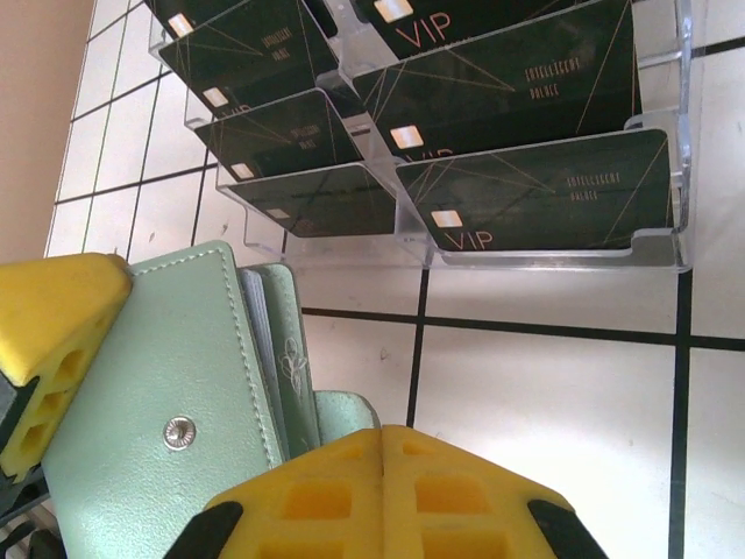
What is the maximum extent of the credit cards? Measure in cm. 8.4
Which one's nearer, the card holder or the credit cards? card holder
